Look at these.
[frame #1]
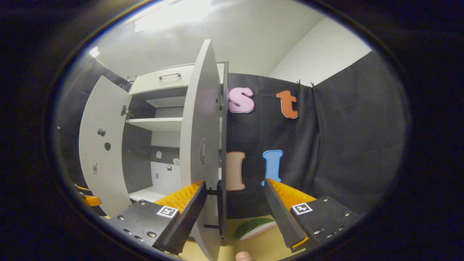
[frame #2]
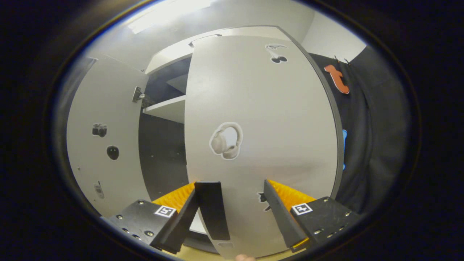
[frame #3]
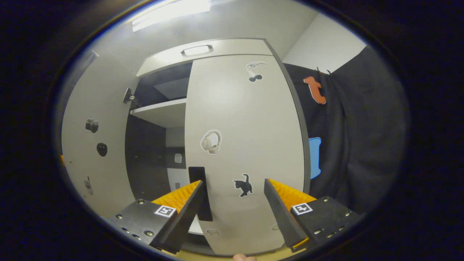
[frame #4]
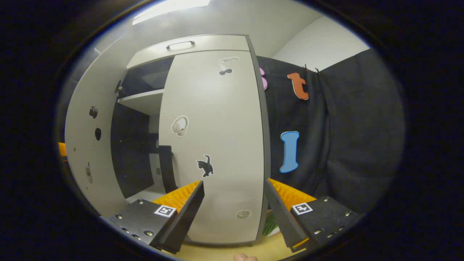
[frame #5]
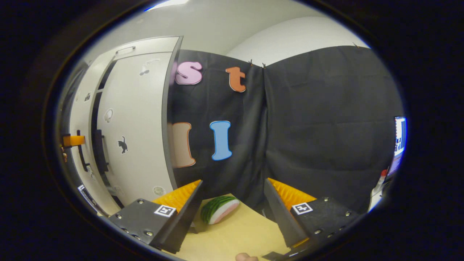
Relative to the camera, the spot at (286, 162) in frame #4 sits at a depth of 676 millimetres.
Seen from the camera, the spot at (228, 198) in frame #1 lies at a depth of 675 millimetres.
